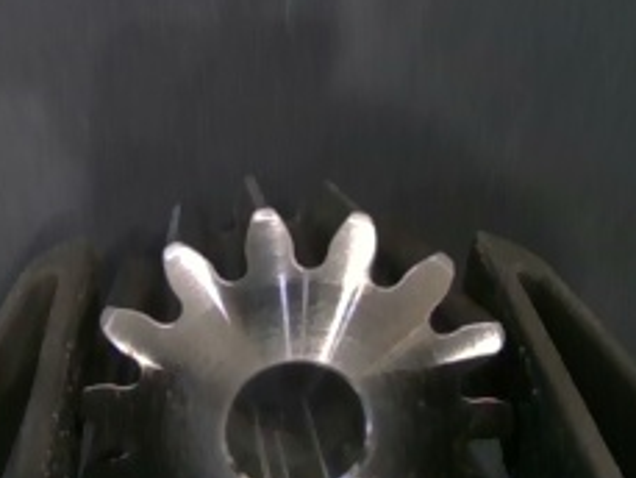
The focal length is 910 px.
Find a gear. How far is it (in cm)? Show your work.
Pixel: (309, 334)
Opposite edges: (140, 371), (452, 452)
Size in the image = sqrt((452 - 140)^2 + (452 - 371)^2) = 322 px
Real size: about 4.0 cm
Distance = focal length * real size / size in the image = 910 * 4.0 / 322 = 11.3 cm
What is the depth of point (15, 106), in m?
0.137
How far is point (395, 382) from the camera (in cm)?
11.1
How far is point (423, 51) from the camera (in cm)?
13.6
